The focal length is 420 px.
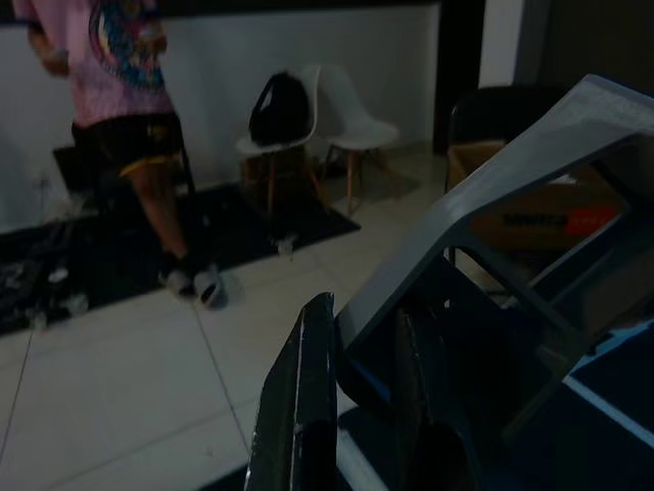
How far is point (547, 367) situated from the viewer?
102 mm

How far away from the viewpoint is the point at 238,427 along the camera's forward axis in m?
1.076

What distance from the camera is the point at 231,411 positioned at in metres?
1.120

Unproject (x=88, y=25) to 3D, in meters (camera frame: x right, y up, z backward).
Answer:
(-0.748, 0.673, -1.316)

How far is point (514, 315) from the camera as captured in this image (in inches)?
4.31

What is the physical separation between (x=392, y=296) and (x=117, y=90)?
1573 millimetres

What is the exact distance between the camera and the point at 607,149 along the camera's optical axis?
8.4 centimetres

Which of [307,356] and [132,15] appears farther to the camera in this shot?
[132,15]

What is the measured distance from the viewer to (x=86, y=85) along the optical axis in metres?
1.372

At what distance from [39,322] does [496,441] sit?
5.815 feet

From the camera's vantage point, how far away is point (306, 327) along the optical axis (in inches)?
3.56

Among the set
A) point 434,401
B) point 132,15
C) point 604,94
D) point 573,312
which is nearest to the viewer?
point 434,401

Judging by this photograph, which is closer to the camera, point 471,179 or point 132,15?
point 471,179

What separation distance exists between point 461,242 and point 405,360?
28 mm

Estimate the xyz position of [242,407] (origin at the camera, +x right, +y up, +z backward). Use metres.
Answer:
(-0.226, -0.453, -1.126)

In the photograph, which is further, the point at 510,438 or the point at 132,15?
the point at 132,15

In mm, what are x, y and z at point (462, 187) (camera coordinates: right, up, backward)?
(32, 12, -97)

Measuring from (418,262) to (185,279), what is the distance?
5.173 feet

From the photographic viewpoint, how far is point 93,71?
1.357m

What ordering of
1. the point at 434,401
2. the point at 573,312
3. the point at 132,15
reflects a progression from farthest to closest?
the point at 132,15
the point at 573,312
the point at 434,401

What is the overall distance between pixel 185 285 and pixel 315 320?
1.558 meters

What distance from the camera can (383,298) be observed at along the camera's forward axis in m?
0.089
